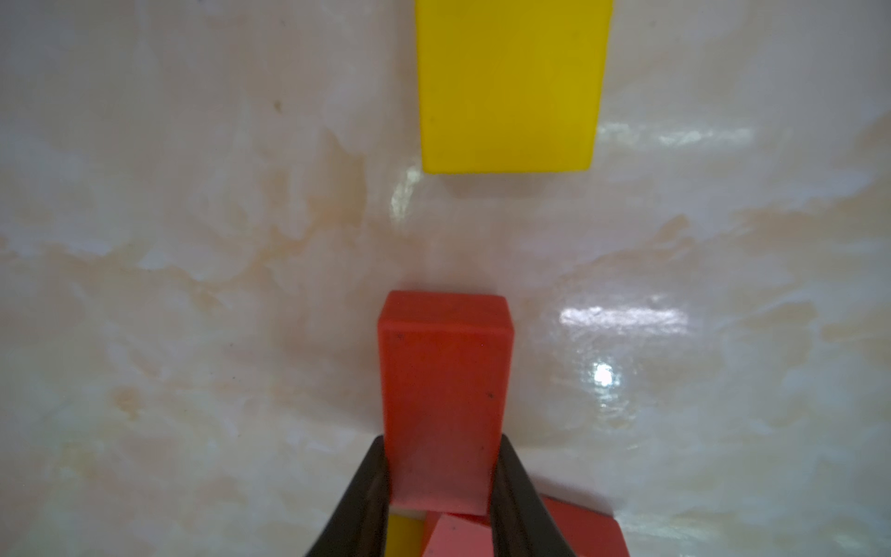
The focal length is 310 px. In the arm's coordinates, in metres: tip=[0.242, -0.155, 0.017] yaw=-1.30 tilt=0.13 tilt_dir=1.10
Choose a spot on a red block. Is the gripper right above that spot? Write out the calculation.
Red block: pixel (446, 375)
Where the gripper would land: (440, 449)
Gap right in the image ≈ 0.002 m
Gap up in the image ≈ 0.035 m
Image right, in the arm's axes = (cos(yaw), sin(yaw)) = (cos(-1.30), sin(-1.30)) = (0.267, -0.964)
Image up, in the arm's axes = (-sin(yaw), cos(yaw)) = (0.964, 0.267)
Move = gap right × image right + gap up × image up = 0.002 × (0.267, -0.964) + 0.035 × (0.964, 0.267) = (0.034, 0.007) m
New position = tip + move = (0.242, -0.155) + (0.034, 0.007) = (0.276, -0.148) m
Length of the move = √(0.034² + 0.007²) = 0.035 m
Lined up (within 0.02 m)? 0.035 ≥ 0.02, so no
